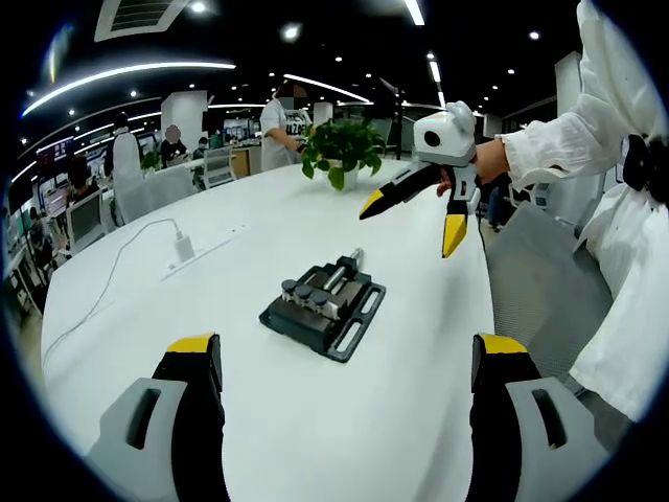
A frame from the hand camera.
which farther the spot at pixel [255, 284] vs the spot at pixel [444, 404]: the spot at pixel [255, 284]
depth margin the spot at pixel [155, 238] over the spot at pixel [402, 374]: 281 mm
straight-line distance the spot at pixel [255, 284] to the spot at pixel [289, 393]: 209 mm
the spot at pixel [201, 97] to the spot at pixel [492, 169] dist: 6608 mm
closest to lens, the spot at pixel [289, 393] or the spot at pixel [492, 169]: the spot at pixel [289, 393]
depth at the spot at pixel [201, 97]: 3969 mm
